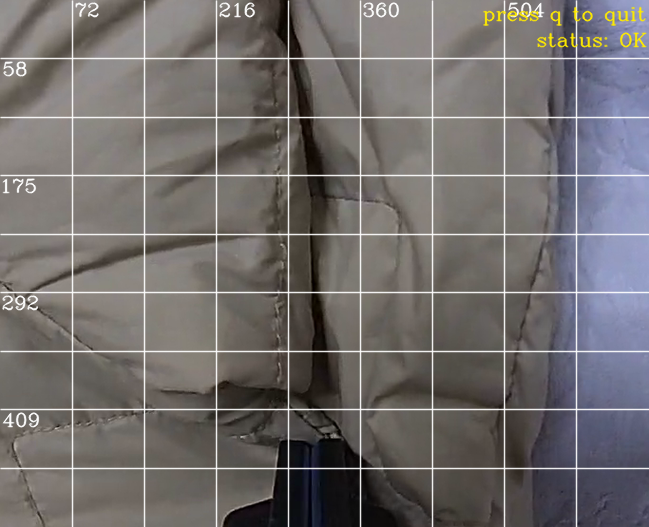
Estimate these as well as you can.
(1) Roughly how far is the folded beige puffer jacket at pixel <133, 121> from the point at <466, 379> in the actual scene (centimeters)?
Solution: 8.0 cm
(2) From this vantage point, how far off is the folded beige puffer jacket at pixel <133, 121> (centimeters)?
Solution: 10.9 cm
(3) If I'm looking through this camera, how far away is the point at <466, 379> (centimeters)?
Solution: 10.1 cm
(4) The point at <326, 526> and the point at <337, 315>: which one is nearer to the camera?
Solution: the point at <326, 526>
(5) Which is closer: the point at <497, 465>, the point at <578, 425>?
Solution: the point at <497, 465>
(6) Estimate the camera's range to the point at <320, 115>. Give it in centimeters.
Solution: 11.4 cm
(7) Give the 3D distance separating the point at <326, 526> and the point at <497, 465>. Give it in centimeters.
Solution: 4.0 cm
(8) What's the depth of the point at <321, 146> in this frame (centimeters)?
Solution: 11.4 cm
